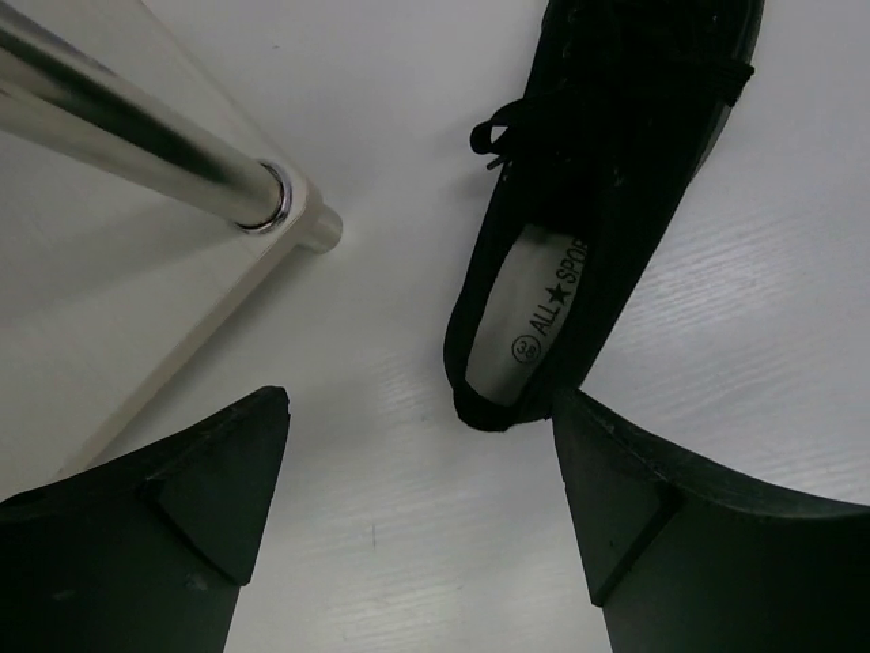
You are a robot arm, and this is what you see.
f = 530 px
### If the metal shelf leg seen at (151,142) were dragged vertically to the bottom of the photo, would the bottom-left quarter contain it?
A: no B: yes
B

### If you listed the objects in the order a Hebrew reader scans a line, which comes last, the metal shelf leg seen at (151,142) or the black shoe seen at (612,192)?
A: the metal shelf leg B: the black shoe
A

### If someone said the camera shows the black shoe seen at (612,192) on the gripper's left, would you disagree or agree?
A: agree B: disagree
B

